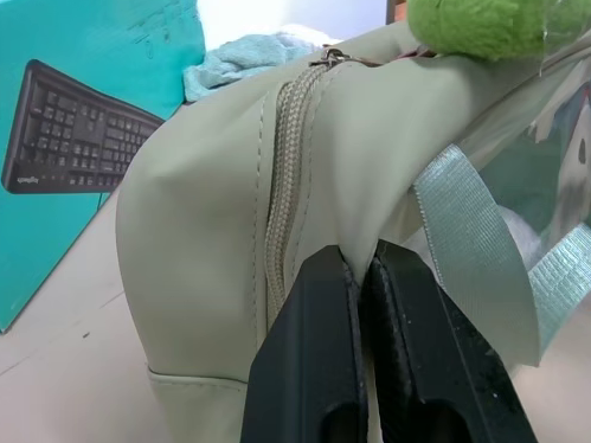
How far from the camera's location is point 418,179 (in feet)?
0.343

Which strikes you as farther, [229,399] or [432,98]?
[229,399]

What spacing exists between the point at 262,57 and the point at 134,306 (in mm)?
553

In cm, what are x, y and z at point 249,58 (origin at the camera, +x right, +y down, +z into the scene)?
(-6.0, -21.7, 62.7)

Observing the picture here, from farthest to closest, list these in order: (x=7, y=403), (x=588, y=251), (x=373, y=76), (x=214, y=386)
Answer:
(x=7, y=403) → (x=588, y=251) → (x=214, y=386) → (x=373, y=76)

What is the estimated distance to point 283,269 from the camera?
0.119m

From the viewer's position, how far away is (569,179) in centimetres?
19.8

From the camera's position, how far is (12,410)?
0.235 m

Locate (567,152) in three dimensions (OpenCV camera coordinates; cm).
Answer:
(11.2, -2.9, 18.7)

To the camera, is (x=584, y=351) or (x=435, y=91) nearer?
(x=435, y=91)

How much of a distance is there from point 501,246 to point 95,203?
33.1cm

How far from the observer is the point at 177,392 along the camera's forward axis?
0.146 m

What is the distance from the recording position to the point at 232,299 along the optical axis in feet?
0.417

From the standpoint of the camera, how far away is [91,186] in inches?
14.58

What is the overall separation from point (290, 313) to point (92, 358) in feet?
0.747

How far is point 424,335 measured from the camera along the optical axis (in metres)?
0.066

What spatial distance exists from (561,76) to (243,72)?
1.700 feet

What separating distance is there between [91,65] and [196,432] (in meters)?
0.325

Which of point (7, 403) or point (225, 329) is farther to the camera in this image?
point (7, 403)

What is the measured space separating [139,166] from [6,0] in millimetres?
245

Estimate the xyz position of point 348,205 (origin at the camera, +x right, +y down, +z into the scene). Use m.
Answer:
(0.012, -0.004, 0.099)

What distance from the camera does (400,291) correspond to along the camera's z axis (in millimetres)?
74

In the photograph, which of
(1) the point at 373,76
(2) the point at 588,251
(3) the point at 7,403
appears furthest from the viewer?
(3) the point at 7,403
